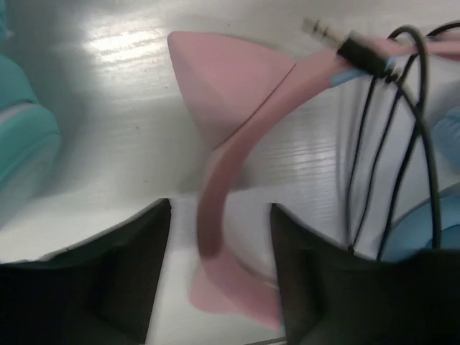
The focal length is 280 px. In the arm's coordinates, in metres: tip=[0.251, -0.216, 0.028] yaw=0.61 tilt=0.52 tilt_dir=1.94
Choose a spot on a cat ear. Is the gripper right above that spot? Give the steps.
Cat ear: at (227, 75)
Going straight down, the gripper lands at: (218, 206)
Gap right in the image ≈ 0.006 m
Gap up in the image ≈ 0.066 m
Image right, in the arm's axes = (cos(yaw), sin(yaw)) = (cos(0.61), sin(0.61)) = (0.820, 0.573)
Image up, in the arm's axes = (-sin(yaw), cos(yaw)) = (-0.573, 0.820)
Move = gap right * image right + gap up * image up = 0.006 * (0.820, 0.573) + 0.066 * (-0.573, 0.820) = (-0.033, 0.058) m
Goal = tip + move = (0.251, -0.216) + (-0.033, 0.058) = (0.218, -0.158) m
Length of the move = sqrt((-0.033)^2 + 0.058^2) = 0.067 m
Lined up (within 0.02 m)? 0.067 >= 0.02, so no
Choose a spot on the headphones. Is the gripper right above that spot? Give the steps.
Headphones: at (29, 129)
Going straight down, the gripper lands at: (218, 206)
Gap right in the image ≈ -0.069 m
Gap up in the image ≈ 0.050 m
Image right, in the arm's axes = (cos(yaw), sin(yaw)) = (cos(0.61), sin(0.61)) = (0.820, 0.573)
Image up, in the arm's axes = (-sin(yaw), cos(yaw)) = (-0.573, 0.820)
Move = gap right * image right + gap up * image up = -0.069 * (0.820, 0.573) + 0.050 * (-0.573, 0.820) = (-0.085, 0.001) m
Goal = tip + move = (0.251, -0.216) + (-0.085, 0.001) = (0.166, -0.215) m
Length of the move = sqrt((-0.085)^2 + 0.001^2) = 0.085 m
Lined up (within 0.02 m)? 0.085 >= 0.02, so no
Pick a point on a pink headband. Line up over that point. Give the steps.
Pink headband: at (240, 86)
Going straight down, the gripper lands at: (218, 206)
Gap right in the image ≈ 0.012 m
Gap up in the image ≈ 0.060 m
Image right, in the arm's axes = (cos(yaw), sin(yaw)) = (cos(0.61), sin(0.61)) = (0.820, 0.573)
Image up, in the arm's axes = (-sin(yaw), cos(yaw)) = (-0.573, 0.820)
Move = gap right * image right + gap up * image up = 0.012 * (0.820, 0.573) + 0.060 * (-0.573, 0.820) = (-0.025, 0.056) m
Goal = tip + move = (0.251, -0.216) + (-0.025, 0.056) = (0.226, -0.160) m
Length of the move = sqrt((-0.025)^2 + 0.056^2) = 0.061 m
Lined up before moving (within 0.02 m)? 0.061 >= 0.02, so no
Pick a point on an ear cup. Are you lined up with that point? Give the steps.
Ear cup: at (411, 235)
Going straight down, the gripper lands at: (218, 206)
Gap right in the image ≈ 0.121 m
Gap up in the image ≈ -0.029 m
Image right, in the arm's axes = (cos(yaw), sin(yaw)) = (cos(0.61), sin(0.61)) = (0.820, 0.573)
Image up, in the arm's axes = (-sin(yaw), cos(yaw)) = (-0.573, 0.820)
Move = gap right * image right + gap up * image up = 0.121 * (0.820, 0.573) + (-0.029) * (-0.573, 0.820) = (0.116, 0.046) m
Goal = tip + move = (0.251, -0.216) + (0.116, 0.046) = (0.367, -0.170) m
Length of the move = sqrt(0.116^2 + 0.046^2) = 0.125 m
Lined up (within 0.02 m)? 0.125 >= 0.02, so no
